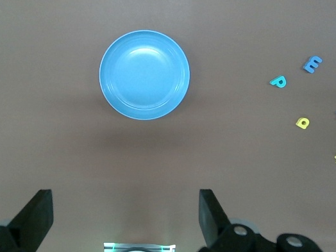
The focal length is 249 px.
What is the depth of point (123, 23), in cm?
54.1
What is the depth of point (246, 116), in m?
0.591
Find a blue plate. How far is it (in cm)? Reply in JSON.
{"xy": [144, 75], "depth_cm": 56.1}
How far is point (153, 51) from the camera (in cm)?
55.0
